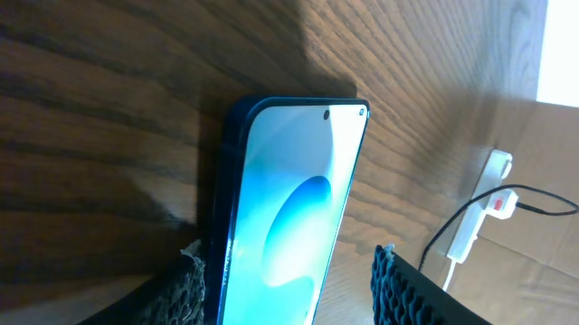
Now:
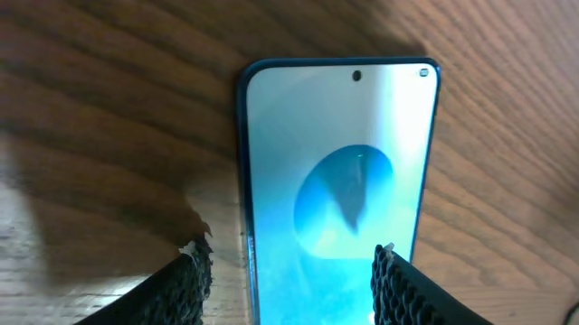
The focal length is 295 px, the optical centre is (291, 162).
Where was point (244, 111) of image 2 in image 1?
moved
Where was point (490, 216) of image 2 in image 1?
[362, 192]
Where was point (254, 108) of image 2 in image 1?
moved
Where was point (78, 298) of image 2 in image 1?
out of view
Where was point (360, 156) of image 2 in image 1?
moved
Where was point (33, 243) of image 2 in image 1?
out of view
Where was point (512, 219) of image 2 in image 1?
[381, 190]
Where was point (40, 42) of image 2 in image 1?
out of view
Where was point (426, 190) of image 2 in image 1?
hidden
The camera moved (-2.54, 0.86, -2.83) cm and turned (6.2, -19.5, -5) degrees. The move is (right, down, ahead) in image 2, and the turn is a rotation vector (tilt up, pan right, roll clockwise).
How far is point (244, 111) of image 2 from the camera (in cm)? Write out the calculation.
Match in image 1: it moved, so can't triangulate
Estimated depth ≈ 8.2 cm
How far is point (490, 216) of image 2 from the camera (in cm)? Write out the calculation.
Match in image 1: (362, 192)
Lens distortion: small
Without the rotation = (362, 192) rotated by (-6.2, 19.5, 5) degrees = (480, 245)
Shift in y = 245 − 216 = 29 px
Pixels from centre = 245 − 162 = 83 px
Depth = (focal length × move down − pixels from centre × move ahead) ÷ shift = (295 × 0.86 − 83 × (-2.83)) ÷ 29 = (253.7 − (-234.89)) ÷ 29 = 488.59 ÷ 29 = 16.8 cm
